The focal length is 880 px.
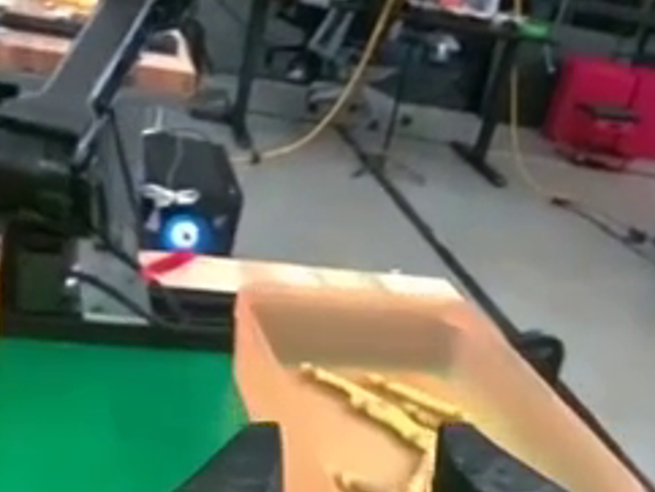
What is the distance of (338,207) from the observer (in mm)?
3704

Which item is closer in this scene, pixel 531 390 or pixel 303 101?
pixel 531 390

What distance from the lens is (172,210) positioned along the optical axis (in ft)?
6.567

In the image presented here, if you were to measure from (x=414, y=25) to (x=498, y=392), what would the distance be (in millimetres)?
3791

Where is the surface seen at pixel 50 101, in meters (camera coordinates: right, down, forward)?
(-0.190, -0.098, 0.606)

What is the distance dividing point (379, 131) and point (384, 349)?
4.240 meters

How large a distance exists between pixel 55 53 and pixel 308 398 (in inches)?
43.85

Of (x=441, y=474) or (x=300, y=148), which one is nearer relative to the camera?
(x=441, y=474)

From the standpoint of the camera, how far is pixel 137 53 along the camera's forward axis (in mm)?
691

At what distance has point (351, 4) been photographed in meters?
3.785

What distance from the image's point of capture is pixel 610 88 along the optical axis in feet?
17.082

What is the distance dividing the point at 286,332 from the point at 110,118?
7.88 inches

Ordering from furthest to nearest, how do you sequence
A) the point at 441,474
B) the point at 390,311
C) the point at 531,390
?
the point at 390,311 → the point at 531,390 → the point at 441,474

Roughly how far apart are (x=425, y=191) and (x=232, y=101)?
118.2 centimetres

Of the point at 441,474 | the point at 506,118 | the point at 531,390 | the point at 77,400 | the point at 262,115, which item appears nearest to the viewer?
the point at 441,474

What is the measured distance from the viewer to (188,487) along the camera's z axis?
84 mm

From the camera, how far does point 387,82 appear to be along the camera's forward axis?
490.9cm

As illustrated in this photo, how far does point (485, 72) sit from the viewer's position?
5070 mm

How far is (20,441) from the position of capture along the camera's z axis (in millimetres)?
506

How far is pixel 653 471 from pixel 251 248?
1504 millimetres

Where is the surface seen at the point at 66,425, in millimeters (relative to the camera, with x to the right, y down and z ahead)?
(-162, 111, 534)

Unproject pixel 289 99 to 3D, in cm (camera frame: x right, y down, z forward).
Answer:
(-21.4, -79.0, 489.8)
